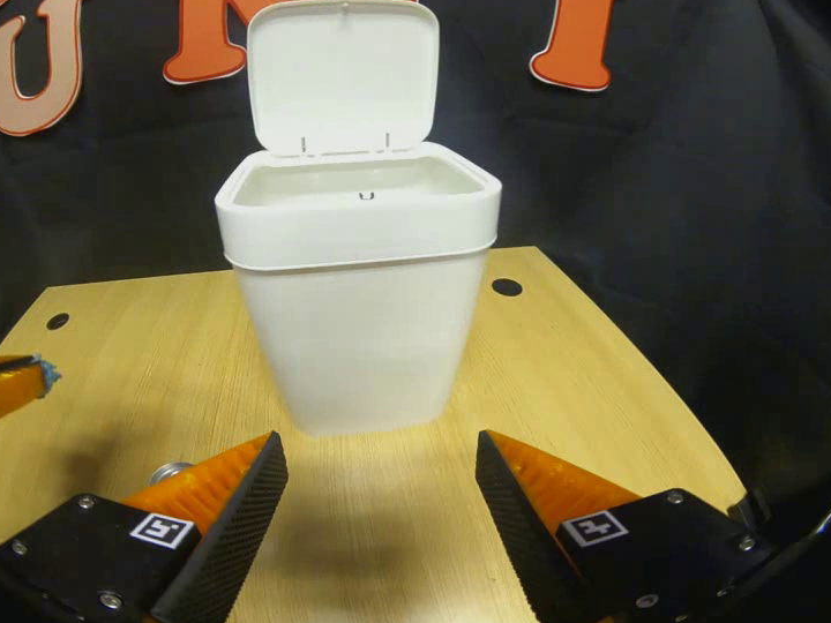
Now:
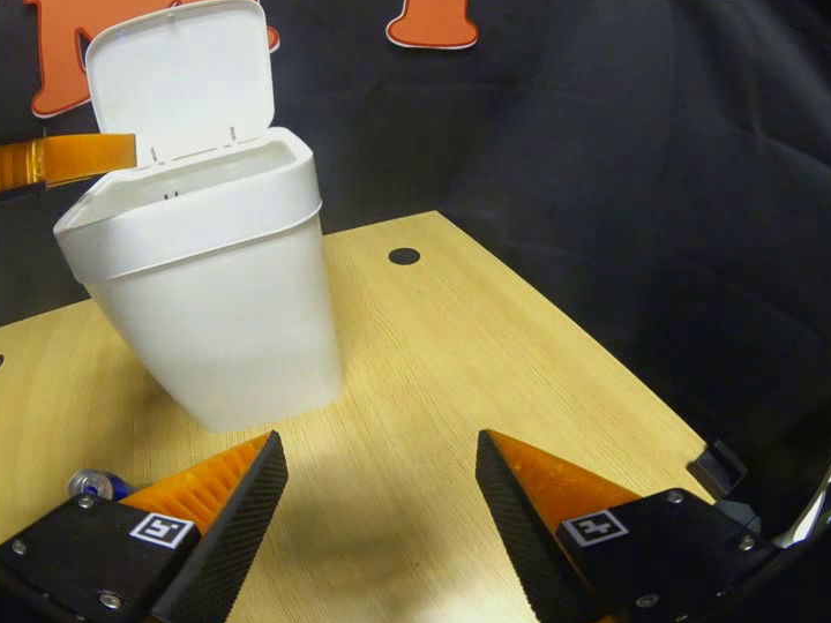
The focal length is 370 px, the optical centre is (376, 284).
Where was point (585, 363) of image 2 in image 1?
[661, 413]
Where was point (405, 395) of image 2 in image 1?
[502, 422]
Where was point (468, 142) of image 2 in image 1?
[583, 183]
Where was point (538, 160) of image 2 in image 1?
[643, 210]
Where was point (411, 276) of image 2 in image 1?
[513, 308]
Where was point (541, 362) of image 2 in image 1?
[625, 407]
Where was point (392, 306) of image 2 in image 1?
[494, 334]
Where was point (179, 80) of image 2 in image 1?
[338, 76]
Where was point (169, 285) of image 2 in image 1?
[327, 286]
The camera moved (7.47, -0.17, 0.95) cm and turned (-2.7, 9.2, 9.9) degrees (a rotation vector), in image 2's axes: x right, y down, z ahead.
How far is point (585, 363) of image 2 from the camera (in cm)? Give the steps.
Same point in image 1: (661, 413)
Lens distortion: too large to triangulate
Depth: about 40.8 cm
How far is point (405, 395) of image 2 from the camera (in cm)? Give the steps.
Same point in image 1: (502, 422)
Lens distortion: too large to triangulate
Depth: about 39.5 cm
